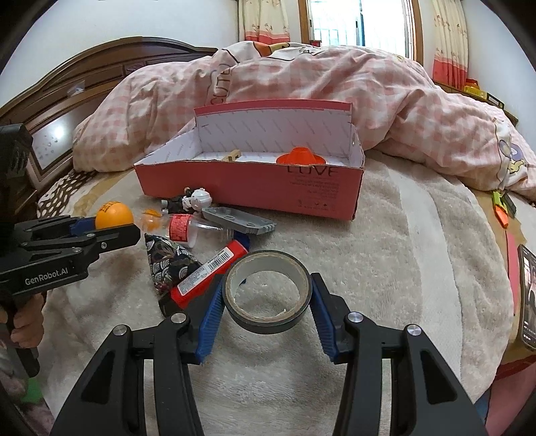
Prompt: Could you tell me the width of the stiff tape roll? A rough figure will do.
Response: 46 mm.

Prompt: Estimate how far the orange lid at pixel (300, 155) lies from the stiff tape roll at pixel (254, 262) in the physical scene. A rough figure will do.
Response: 187 mm.

